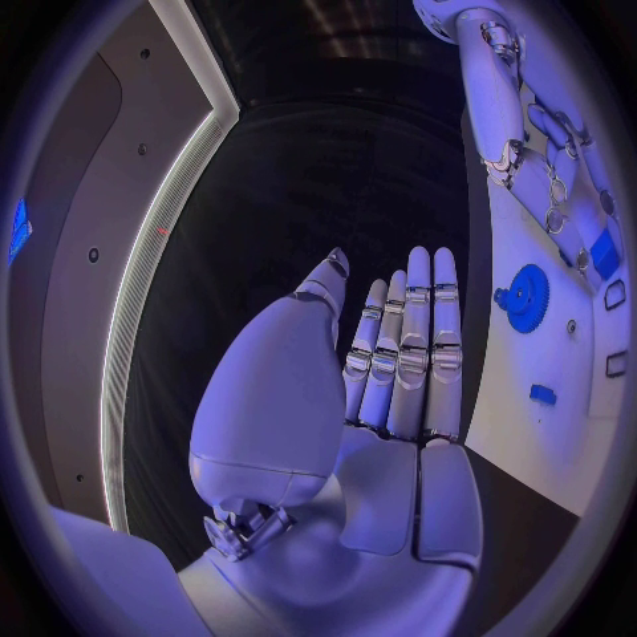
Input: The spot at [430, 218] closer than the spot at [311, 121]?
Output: Yep.
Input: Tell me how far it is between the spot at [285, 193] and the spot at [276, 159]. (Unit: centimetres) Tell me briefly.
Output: Estimated: 24.3 centimetres.
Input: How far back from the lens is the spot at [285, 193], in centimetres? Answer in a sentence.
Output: I'd estimate 71.4 centimetres.
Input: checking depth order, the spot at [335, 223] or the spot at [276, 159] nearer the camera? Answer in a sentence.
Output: The nearer one is the spot at [335, 223].
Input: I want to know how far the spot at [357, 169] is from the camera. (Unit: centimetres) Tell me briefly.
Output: Approximately 66.4 centimetres.
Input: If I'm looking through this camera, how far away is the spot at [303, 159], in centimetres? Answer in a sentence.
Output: It's about 74.2 centimetres away.
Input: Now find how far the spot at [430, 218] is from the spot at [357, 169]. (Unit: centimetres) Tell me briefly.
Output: approx 34.4 centimetres
